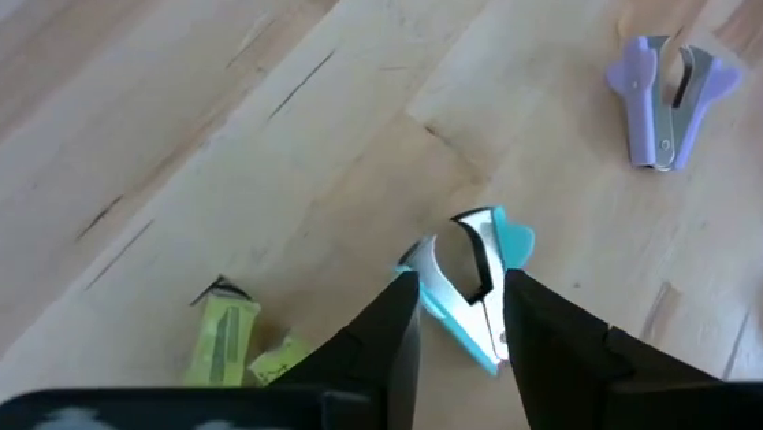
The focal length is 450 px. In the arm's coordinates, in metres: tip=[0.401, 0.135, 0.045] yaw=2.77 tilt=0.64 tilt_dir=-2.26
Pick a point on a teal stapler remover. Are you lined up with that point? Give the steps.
Teal stapler remover: at (469, 301)
Going straight down, the gripper lands at: (434, 306)
Gap right in the picture ≈ 0.014 m
Gap up in the picture ≈ 0.001 m
Picture right, in the arm's axes = (cos(yaw), sin(yaw)) = (cos(2.77), sin(2.77)) = (-0.932, 0.363)
Picture up, in the arm's axes = (-sin(yaw), cos(yaw)) = (-0.363, -0.932)
Move = gap right × picture right + gap up × picture up = 0.014 × (-0.932, 0.363) + 0.001 × (-0.363, -0.932) = (-0.013, 0.004) m
Target = tip + move = (0.401, 0.135) + (-0.013, 0.004) = (0.388, 0.139) m
Distance to move = √((-0.013)² + 0.004²) = 0.014 m
Lined up (within 0.02 m)? 0.014 < 0.02, so yes
